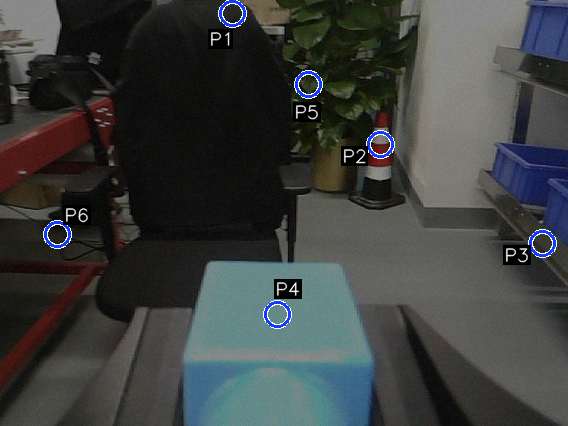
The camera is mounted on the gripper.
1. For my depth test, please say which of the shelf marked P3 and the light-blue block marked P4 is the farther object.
the shelf
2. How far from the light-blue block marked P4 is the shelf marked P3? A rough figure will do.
6 feet
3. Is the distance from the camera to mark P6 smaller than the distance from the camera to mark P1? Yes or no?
no
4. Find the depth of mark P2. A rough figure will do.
9 feet
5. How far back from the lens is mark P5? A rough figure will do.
9 feet
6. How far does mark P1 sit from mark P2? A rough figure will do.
5 feet
